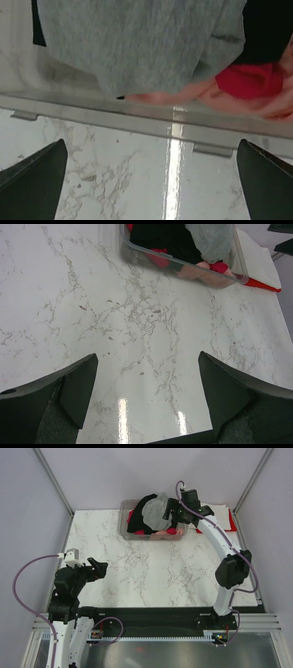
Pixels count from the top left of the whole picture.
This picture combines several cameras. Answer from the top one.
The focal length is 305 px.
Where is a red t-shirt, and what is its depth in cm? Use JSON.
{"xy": [250, 79], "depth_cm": 26.8}
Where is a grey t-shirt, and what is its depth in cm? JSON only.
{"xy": [133, 5], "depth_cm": 20.9}
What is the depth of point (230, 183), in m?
0.35
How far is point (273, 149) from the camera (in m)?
0.25
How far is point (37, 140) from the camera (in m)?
0.46
